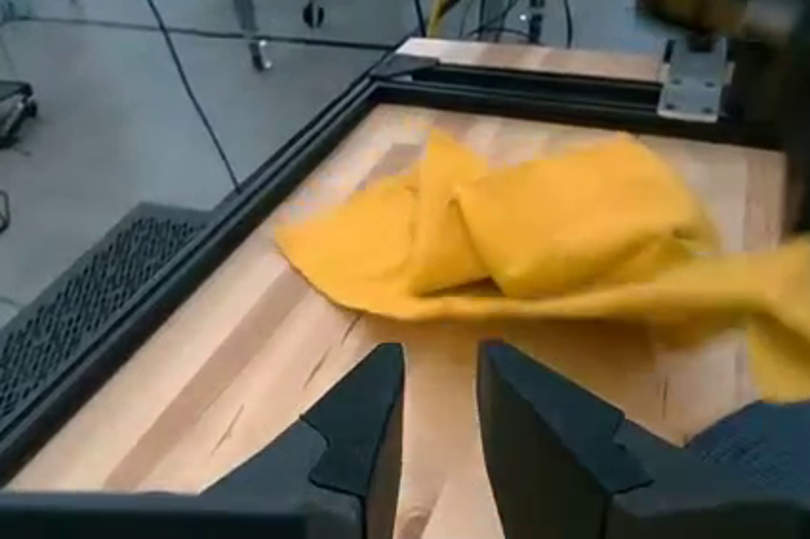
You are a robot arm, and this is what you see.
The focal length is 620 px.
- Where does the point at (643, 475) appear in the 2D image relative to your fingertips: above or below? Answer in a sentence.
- In the 2D image, the point at (643, 475) is below the fingertips.
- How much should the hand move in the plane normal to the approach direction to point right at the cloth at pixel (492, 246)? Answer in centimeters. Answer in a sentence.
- The sideways and vertical offset from the gripper's axis to the cloth at pixel (492, 246) is 5.3 centimeters right and 6.1 centimeters down.
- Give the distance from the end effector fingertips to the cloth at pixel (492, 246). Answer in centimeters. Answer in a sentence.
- The distance from the fingertips to the cloth at pixel (492, 246) is 27.0 centimeters.
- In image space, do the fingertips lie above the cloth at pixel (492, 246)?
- No.
